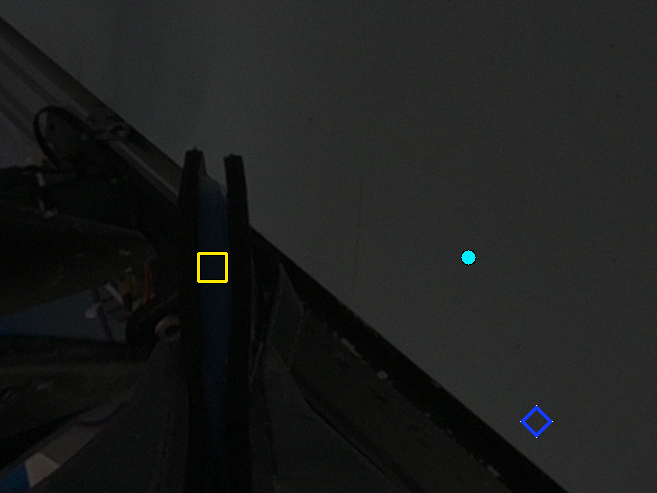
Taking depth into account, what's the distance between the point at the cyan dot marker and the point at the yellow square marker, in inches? Around 10.5 inches.
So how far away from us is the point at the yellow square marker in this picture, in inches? Around 5.1 inches.
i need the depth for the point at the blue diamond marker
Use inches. Around 15.0 inches.
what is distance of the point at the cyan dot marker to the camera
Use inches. Around 15.0 inches.
